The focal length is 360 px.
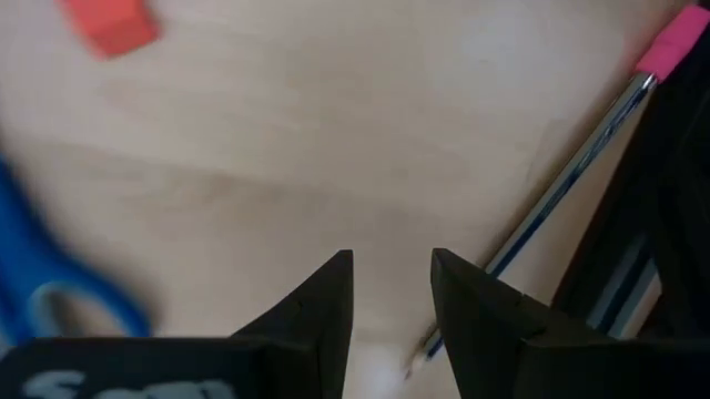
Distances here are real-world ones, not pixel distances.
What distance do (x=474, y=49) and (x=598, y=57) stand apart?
0.048 metres

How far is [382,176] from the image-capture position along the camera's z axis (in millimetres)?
139

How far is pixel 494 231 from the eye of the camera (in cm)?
15.2

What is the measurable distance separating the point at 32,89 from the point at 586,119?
19.5 centimetres

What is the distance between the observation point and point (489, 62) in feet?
0.418

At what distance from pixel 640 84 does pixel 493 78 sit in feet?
0.183

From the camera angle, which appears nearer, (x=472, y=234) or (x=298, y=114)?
(x=298, y=114)

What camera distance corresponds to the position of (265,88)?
0.123 m

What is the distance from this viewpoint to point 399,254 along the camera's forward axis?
151 mm

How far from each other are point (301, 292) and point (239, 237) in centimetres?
7.5

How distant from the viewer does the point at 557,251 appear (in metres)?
0.158

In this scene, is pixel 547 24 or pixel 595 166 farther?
pixel 595 166

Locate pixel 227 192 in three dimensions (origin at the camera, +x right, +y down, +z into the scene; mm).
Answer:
(-48, -4, 135)

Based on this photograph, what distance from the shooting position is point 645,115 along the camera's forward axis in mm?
136

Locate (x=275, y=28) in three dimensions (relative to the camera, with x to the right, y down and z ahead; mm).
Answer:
(-26, -57, 117)

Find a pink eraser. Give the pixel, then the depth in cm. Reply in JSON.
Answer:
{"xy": [672, 44], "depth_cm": 12.5}

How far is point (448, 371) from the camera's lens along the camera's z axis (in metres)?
0.178
